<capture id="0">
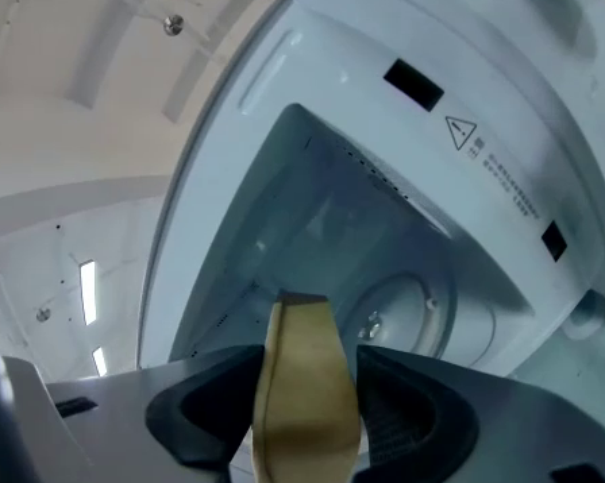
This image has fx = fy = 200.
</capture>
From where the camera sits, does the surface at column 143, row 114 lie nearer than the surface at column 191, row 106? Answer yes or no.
Yes.

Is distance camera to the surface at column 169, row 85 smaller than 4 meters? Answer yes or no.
Yes.

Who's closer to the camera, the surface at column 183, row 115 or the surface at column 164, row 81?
The surface at column 164, row 81 sits closer.

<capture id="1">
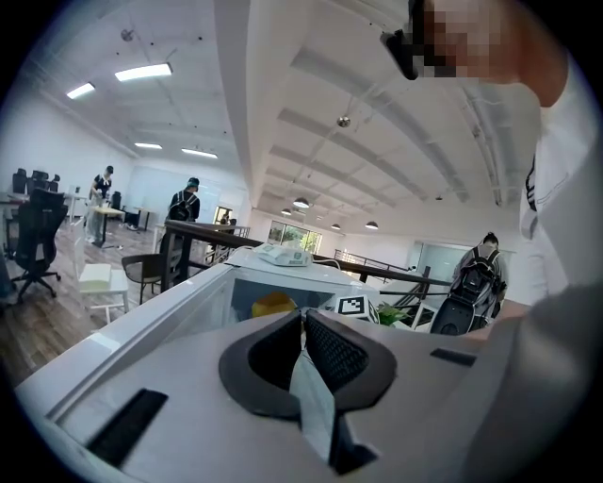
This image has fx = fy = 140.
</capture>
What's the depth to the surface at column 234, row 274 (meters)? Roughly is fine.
0.3 meters or so.

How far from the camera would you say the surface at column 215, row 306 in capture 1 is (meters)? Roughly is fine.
The surface at column 215, row 306 in capture 1 sits about 0.2 meters away.

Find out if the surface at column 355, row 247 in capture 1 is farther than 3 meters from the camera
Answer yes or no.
Yes.

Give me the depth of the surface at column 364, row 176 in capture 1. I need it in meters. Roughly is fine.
4.6 meters or so.

